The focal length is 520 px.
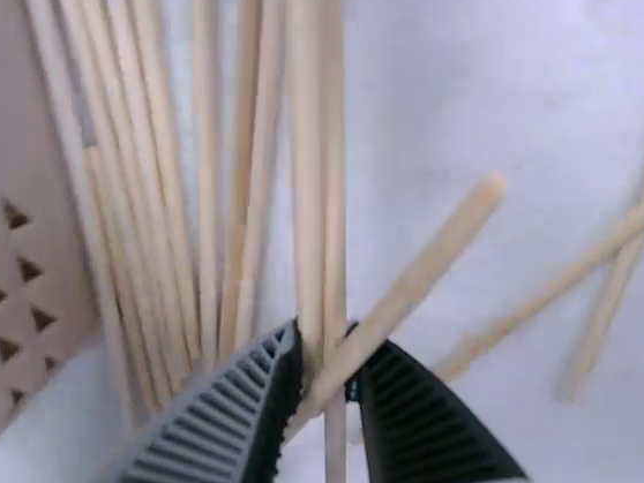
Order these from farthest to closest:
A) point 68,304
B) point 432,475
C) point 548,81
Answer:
point 68,304
point 548,81
point 432,475

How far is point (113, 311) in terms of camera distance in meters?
0.188

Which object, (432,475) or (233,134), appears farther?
(233,134)

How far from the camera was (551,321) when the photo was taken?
0.173 metres

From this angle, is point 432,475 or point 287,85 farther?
point 287,85

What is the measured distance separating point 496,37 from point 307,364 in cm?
10.3

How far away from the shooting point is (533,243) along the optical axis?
164 mm

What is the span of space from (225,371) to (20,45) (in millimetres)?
108

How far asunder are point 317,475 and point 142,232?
0.115 m

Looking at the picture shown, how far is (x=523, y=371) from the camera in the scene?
18.0 cm

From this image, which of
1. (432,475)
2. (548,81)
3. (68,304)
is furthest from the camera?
(68,304)

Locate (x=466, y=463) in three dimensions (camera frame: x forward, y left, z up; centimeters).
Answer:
(8.4, -2.4, -3.6)

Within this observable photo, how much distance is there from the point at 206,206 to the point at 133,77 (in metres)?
0.043

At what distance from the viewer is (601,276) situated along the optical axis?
165mm

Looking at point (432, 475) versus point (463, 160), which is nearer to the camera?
point (432, 475)

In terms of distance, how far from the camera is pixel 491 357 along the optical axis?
0.590 feet

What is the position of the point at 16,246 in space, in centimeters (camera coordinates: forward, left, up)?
(15.2, 8.6, -0.1)

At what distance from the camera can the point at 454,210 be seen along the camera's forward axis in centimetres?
16.3

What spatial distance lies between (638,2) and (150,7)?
0.439 ft

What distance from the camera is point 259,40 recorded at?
0.151m

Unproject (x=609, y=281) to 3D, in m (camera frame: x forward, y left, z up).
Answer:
(0.165, -0.093, -0.013)

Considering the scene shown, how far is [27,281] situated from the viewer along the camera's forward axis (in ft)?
0.518

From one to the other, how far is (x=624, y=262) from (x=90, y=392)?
195 millimetres
